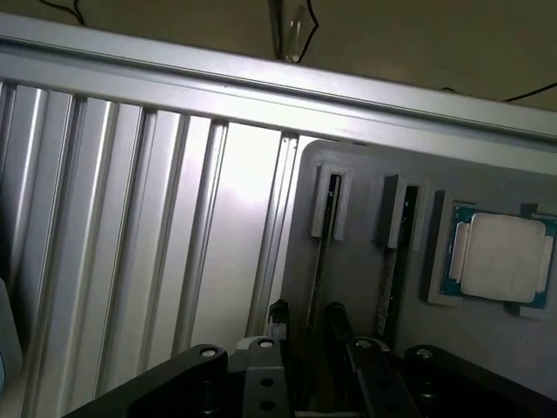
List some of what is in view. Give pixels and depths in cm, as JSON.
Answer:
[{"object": "silver chip", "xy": [498, 259], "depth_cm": 16.8}, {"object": "gray holder", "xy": [352, 279], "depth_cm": 18.3}, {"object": "ram", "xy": [319, 260], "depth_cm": 18.2}]

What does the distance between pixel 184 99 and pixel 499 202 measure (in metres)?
0.176

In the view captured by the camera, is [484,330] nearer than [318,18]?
Yes

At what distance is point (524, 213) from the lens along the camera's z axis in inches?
6.87

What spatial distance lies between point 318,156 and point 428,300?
93 mm

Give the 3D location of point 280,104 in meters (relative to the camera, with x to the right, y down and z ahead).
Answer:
(0.002, -0.060, 0.189)

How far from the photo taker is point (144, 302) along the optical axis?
0.624 feet

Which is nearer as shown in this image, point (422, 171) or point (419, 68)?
point (422, 171)

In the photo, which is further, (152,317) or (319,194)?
(152,317)

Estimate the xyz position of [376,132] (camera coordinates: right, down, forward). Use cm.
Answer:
(5.4, -4.4, 18.6)

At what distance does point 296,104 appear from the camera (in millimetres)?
190

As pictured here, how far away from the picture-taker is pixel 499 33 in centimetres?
104.4

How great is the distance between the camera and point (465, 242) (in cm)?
17.0

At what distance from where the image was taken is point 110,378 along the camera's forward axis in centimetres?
19.2

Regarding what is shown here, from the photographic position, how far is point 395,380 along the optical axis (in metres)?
0.084

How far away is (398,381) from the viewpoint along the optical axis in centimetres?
8.3

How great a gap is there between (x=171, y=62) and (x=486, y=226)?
18.5 cm

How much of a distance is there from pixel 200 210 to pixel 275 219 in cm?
4.2
